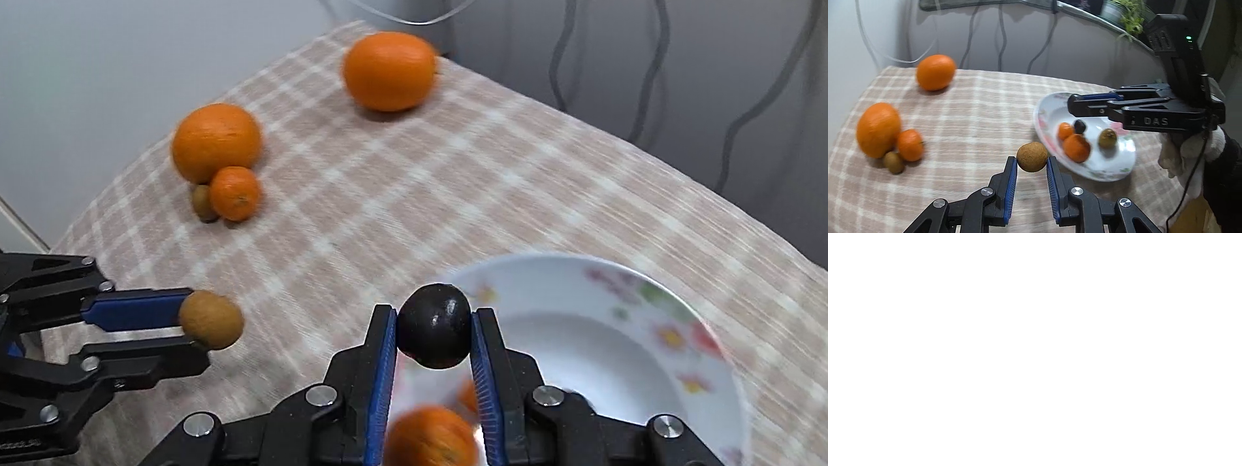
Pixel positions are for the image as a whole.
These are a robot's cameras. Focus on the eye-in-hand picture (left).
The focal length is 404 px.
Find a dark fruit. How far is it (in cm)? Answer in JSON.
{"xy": [434, 325], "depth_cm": 11.1}
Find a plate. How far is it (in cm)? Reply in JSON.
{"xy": [733, 393], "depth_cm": 12.1}
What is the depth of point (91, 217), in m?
0.295
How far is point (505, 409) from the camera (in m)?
0.074
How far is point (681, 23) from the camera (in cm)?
30.8
